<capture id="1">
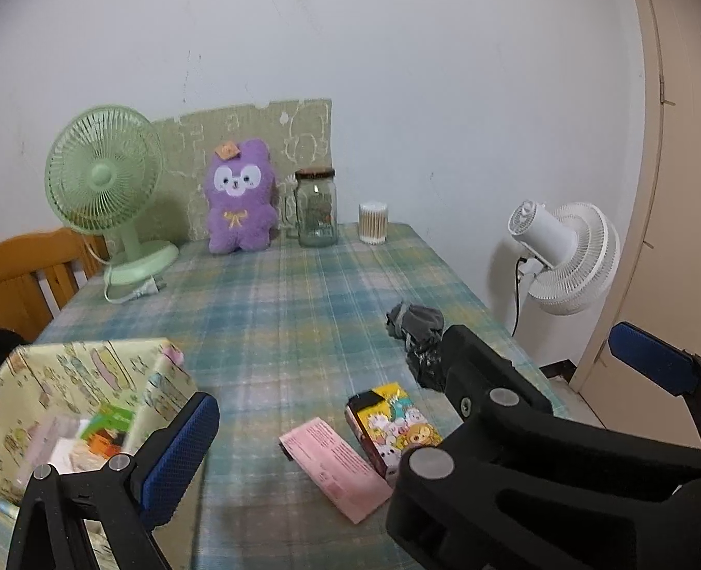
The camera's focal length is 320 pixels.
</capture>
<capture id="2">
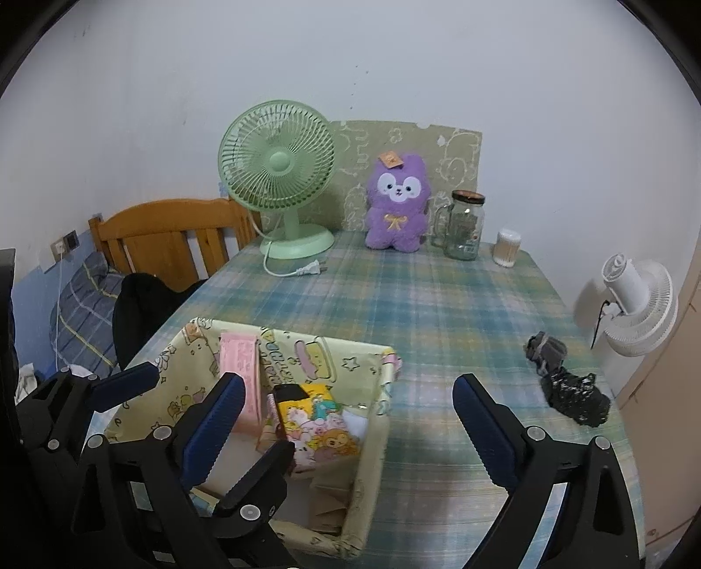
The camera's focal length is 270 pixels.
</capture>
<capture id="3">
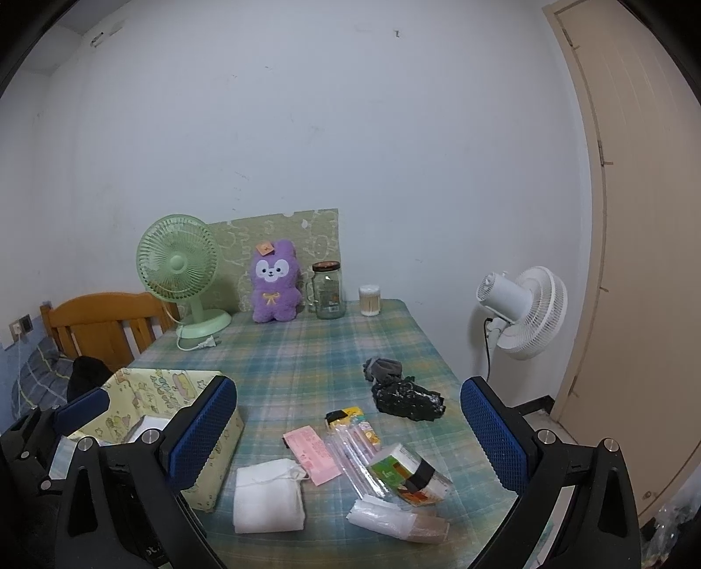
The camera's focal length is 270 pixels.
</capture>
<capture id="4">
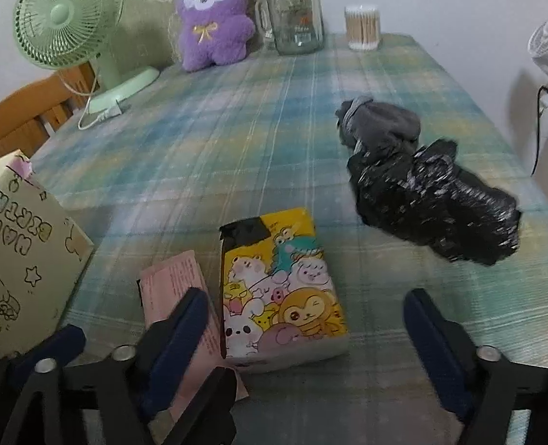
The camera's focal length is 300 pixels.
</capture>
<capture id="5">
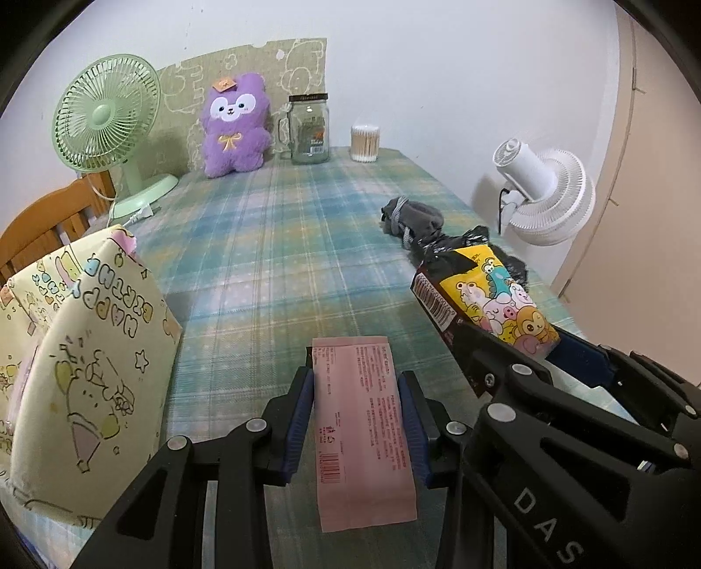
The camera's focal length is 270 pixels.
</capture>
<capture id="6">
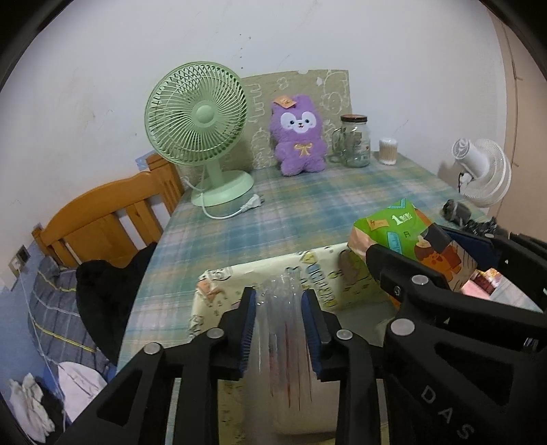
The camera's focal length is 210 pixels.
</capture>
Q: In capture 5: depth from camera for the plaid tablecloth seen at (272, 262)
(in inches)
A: 9.3
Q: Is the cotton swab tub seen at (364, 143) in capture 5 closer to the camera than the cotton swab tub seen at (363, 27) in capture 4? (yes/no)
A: no
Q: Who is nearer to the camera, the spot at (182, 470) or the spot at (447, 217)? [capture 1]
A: spot at (182, 470)
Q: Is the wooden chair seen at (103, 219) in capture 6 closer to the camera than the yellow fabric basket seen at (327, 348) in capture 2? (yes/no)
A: no
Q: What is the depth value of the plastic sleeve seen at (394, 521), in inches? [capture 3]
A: 7.3
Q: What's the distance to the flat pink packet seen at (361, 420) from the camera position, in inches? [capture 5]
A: 4.2
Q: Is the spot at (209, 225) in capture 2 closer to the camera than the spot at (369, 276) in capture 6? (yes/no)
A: no
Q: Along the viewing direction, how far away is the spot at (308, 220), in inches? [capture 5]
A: 11.5
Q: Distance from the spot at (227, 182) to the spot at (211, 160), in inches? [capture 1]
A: 4.0
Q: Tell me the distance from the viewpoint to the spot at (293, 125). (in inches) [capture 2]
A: 15.2
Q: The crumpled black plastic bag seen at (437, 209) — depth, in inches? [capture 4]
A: 5.2
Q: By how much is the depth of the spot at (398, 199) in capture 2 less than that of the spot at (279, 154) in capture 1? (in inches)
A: 3.4
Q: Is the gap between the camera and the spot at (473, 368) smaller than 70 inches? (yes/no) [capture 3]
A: yes
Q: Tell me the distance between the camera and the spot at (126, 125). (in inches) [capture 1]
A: 14.2
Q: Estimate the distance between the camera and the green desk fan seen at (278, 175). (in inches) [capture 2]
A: 16.4
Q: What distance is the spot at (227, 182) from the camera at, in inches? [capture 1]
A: 21.2
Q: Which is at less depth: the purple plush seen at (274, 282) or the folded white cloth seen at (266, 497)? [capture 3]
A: folded white cloth
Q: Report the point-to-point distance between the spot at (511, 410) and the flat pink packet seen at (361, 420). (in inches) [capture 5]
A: 2.7
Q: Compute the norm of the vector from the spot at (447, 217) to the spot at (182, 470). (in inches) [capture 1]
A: 29.8
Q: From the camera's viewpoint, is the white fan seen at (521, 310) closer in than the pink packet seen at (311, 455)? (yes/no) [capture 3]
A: no
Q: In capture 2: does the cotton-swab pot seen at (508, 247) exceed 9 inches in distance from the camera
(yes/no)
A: yes
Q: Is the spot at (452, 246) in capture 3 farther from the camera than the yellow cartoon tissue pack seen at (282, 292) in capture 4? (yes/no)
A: yes
